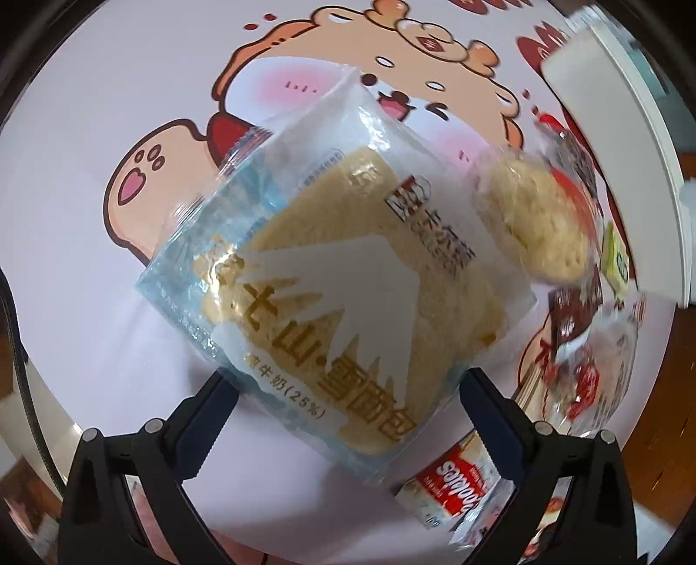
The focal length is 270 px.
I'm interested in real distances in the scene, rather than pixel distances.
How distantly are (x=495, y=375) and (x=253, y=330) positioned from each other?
138mm

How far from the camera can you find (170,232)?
9.9 cm

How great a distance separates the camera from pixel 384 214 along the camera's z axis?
0.087m

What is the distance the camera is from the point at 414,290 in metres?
0.092

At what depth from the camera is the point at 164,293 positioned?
83 mm

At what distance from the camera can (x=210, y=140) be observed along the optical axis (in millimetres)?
97

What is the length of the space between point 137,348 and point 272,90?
0.144m

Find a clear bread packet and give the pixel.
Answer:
(348, 282)

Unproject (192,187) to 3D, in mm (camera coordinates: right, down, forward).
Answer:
(-69, -48, 99)

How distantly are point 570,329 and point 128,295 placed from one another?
0.862ft

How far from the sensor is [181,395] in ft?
0.355

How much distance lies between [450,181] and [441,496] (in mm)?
178

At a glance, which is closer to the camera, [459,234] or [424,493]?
[459,234]

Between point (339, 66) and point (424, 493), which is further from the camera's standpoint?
point (424, 493)

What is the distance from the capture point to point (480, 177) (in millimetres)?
111

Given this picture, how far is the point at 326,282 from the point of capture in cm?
8.6

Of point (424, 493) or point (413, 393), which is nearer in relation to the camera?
point (413, 393)

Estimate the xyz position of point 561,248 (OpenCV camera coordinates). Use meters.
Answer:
(0.115, -0.025, 0.107)
